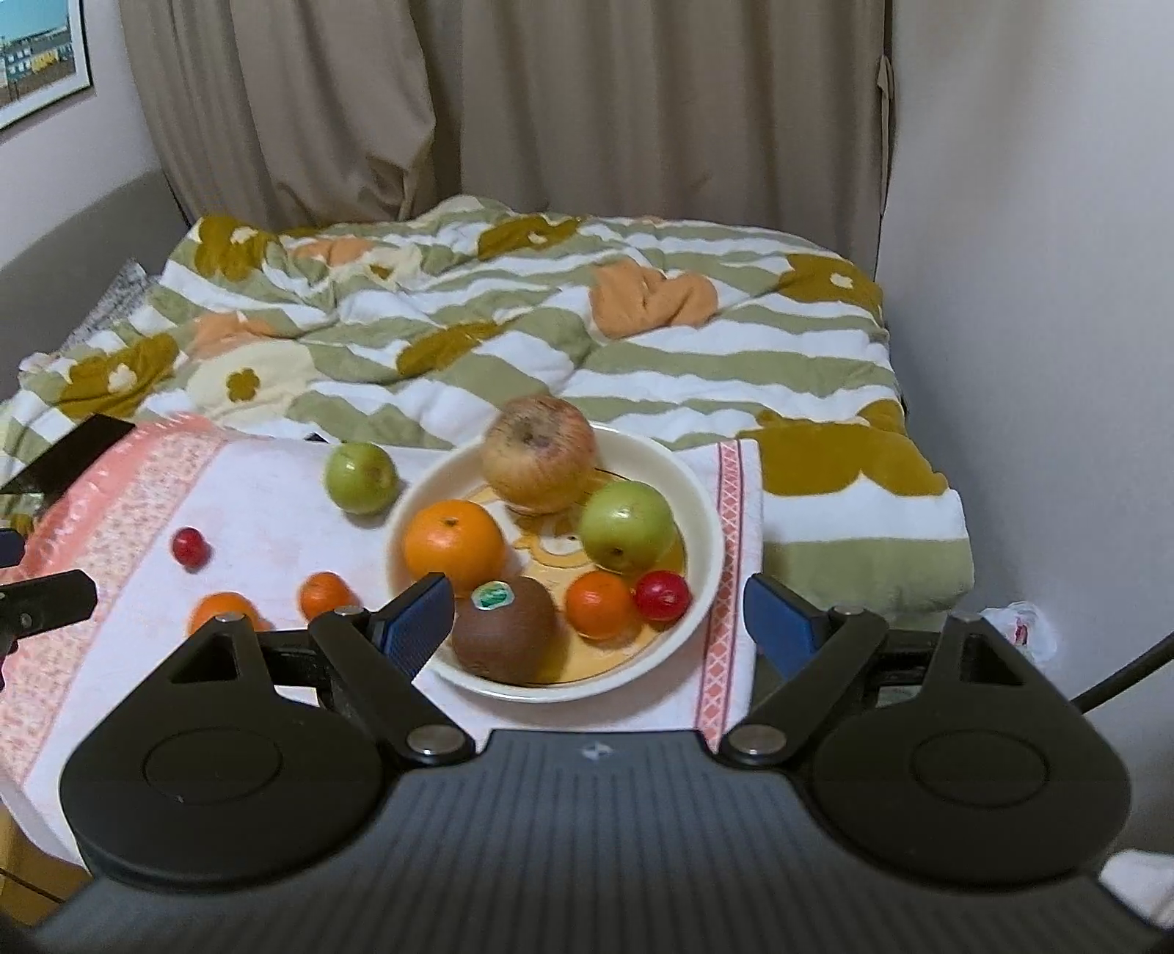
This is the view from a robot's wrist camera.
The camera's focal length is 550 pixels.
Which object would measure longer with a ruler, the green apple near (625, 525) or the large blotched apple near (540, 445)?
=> the large blotched apple
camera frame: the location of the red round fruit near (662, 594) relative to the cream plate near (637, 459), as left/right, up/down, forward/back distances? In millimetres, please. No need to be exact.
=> right by 6 mm, down by 70 mm, back by 87 mm
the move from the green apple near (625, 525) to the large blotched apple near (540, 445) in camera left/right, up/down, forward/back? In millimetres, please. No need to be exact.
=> left by 48 mm, up by 43 mm, forward by 23 mm
